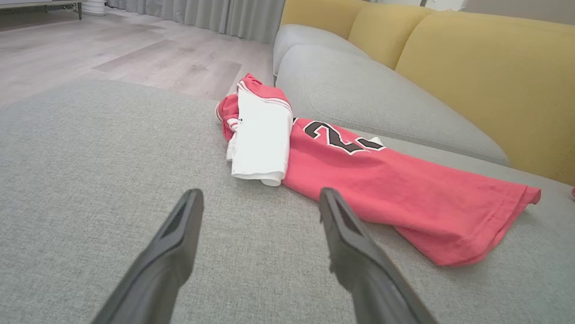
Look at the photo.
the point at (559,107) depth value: 0.74 m
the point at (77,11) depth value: 2.63 m
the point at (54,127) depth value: 0.29 m
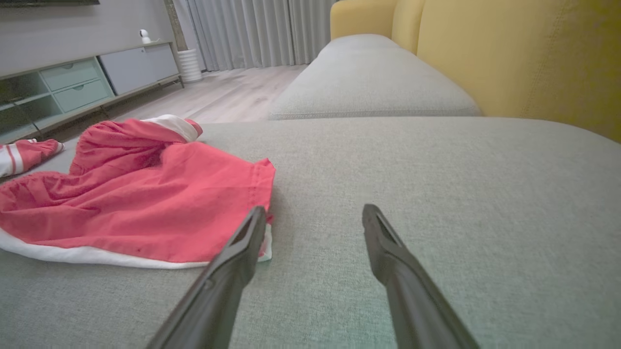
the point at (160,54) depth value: 2.43 m
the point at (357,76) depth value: 0.72 m
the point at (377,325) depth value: 0.14 m
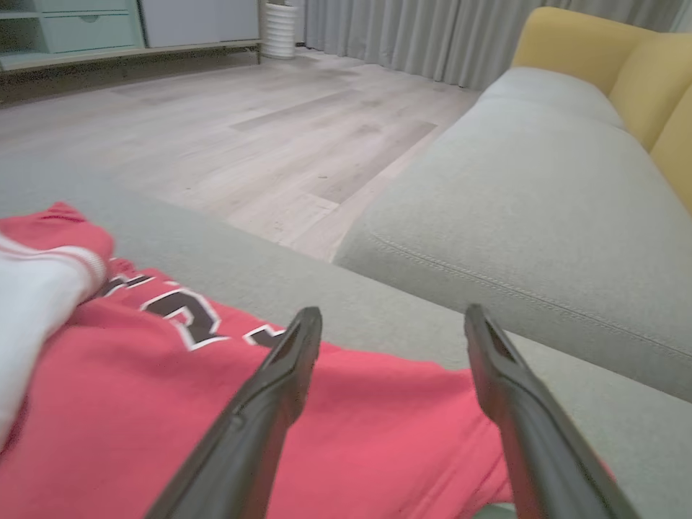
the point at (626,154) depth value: 0.81 m
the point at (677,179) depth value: 0.81 m
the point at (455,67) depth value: 3.19 m
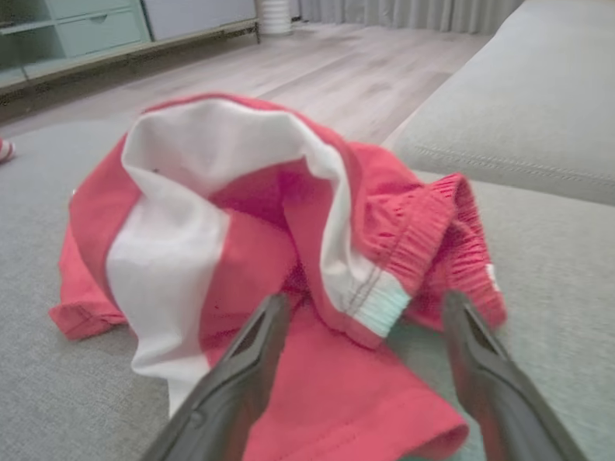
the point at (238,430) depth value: 0.07 m
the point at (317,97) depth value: 1.85 m
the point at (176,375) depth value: 0.14 m
